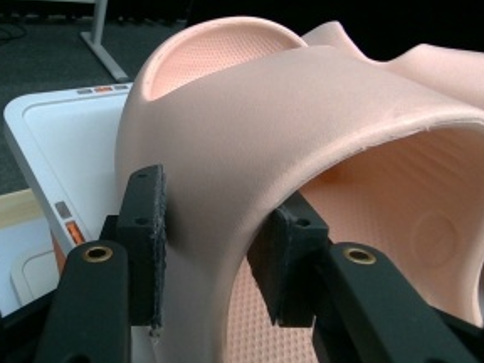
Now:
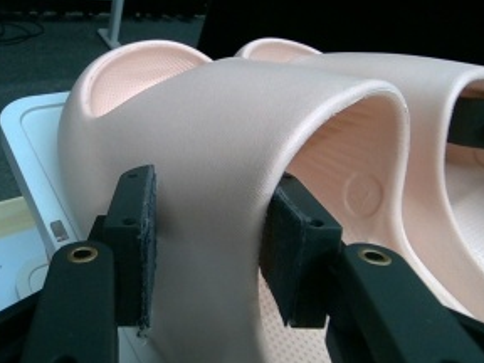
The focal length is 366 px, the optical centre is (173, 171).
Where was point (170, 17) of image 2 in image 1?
[153, 21]
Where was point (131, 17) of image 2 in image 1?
[114, 21]
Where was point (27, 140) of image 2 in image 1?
[30, 132]
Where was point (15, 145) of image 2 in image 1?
[19, 136]
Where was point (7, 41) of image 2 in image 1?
out of view
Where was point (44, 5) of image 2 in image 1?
[26, 8]
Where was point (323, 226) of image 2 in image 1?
on the gripper
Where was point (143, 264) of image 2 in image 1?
on the gripper
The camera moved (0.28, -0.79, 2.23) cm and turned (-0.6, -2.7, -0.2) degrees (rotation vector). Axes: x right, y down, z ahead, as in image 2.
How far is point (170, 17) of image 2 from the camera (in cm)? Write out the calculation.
Same point in image 1: (153, 21)
Lens distortion: small
With the camera's turn undone = (153, 21) rotated by (0.6, 2.7, 0.2) degrees = (171, 17)
Disparity in x = 171 − 170 = 1 px, too small to triangulate
Depth ≈ 252.1 cm
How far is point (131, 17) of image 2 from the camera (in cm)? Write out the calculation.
Same point in image 1: (114, 21)
Lens distortion: small
With the camera's turn undone = (114, 21) rotated by (0.6, 2.7, 0.2) degrees = (132, 17)
Disparity in x = 132 − 131 = 1 px, too small to triangulate
Depth ≈ 235.8 cm
